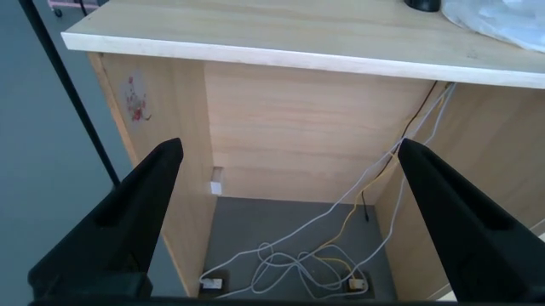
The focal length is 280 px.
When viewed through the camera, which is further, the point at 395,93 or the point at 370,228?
the point at 370,228

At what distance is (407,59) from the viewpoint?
297 mm

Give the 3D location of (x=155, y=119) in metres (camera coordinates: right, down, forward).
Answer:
(-0.203, -0.070, 0.486)

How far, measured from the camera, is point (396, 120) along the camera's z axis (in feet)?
3.235

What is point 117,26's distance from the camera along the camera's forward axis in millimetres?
293

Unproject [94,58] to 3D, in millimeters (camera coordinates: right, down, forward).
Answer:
(-195, -112, 307)

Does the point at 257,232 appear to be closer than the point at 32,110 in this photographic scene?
Yes

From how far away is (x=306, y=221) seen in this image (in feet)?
4.168

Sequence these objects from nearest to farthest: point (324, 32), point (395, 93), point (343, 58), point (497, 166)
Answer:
point (343, 58) → point (324, 32) → point (497, 166) → point (395, 93)

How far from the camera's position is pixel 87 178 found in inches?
51.77

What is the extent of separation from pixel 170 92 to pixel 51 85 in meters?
1.584

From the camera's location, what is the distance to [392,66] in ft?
0.958

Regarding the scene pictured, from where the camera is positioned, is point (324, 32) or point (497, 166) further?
point (497, 166)

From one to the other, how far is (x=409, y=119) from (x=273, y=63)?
33.01 inches

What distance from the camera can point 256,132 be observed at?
103.2cm

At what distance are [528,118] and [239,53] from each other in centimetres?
68.0

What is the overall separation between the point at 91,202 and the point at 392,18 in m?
1.340

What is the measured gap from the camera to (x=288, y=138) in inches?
41.55

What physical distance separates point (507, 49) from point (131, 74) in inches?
18.91

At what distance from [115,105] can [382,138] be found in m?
0.915

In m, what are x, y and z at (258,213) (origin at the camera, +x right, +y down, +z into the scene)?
(-0.069, 0.239, 1.278)

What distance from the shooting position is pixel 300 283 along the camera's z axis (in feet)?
3.620

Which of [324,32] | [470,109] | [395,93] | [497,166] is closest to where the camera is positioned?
[324,32]
